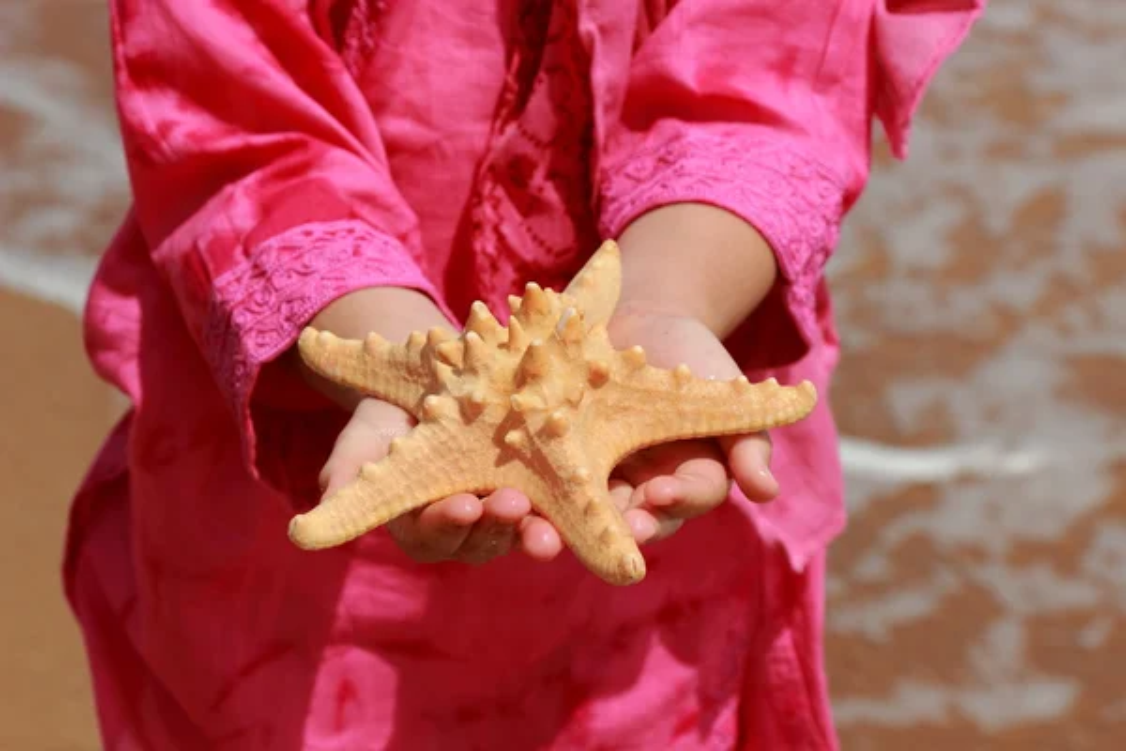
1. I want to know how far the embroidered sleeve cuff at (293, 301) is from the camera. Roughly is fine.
approx. 0.79 m
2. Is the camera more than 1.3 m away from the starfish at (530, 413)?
no
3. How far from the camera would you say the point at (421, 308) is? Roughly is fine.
approx. 0.79 m
